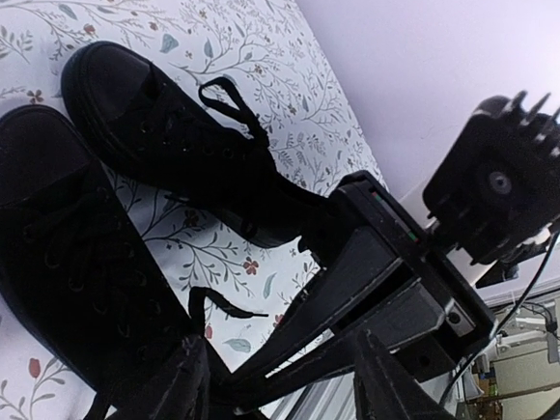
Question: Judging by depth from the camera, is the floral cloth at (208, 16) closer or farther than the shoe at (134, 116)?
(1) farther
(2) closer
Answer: (1)

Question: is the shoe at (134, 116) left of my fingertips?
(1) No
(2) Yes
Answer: (2)

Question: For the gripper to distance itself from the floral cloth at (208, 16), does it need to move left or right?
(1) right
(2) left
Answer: (1)

